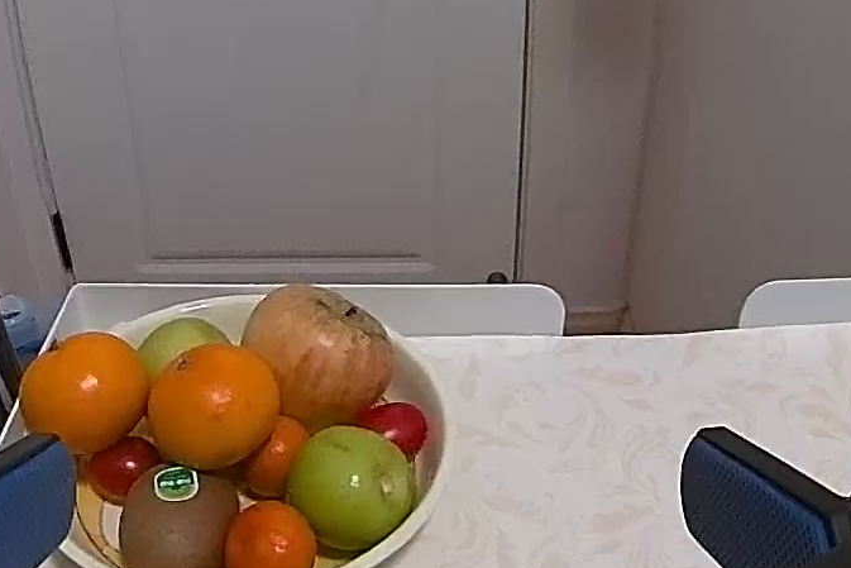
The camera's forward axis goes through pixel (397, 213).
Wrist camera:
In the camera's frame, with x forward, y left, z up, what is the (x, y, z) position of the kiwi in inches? (14.4, 3.2, -4.5)
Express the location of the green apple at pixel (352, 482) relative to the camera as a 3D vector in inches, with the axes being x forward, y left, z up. (14.6, 0.4, -4.1)
